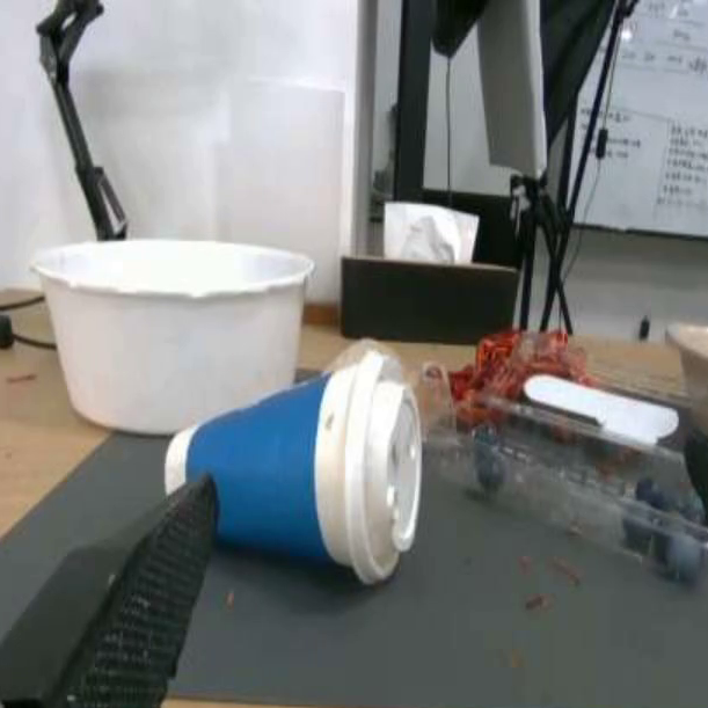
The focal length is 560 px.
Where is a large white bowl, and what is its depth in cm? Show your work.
Position in the image: (174, 323)
Edges: (55, 336), (299, 336)
Size in the image = 299 − 55 = 244 px
Physical size ≈ 18.2 cm
Depth = focal length × physical size ÷ size in the image = 560 × 18.2 ÷ 244 = 41.8 cm
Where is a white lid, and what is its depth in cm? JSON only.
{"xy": [376, 475], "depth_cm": 25.2}
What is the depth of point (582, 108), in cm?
239.8
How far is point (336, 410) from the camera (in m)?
0.26
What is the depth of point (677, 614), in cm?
28.9
